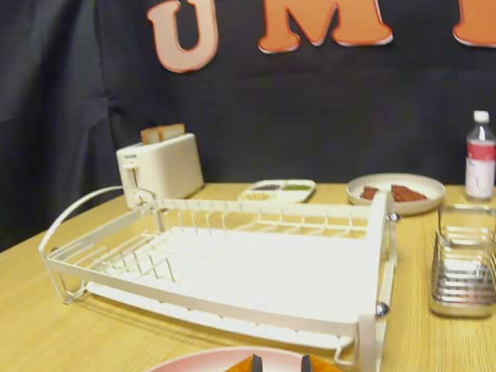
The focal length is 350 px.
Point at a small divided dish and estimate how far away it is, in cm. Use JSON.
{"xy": [276, 190], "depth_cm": 74.2}
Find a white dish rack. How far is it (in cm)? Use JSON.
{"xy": [225, 271], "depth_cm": 44.6}
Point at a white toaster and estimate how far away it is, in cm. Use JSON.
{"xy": [161, 166], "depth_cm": 68.6}
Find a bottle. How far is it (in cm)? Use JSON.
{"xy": [480, 157], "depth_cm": 56.2}
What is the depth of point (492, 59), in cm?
60.5
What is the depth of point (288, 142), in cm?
87.5
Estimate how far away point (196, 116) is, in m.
0.95
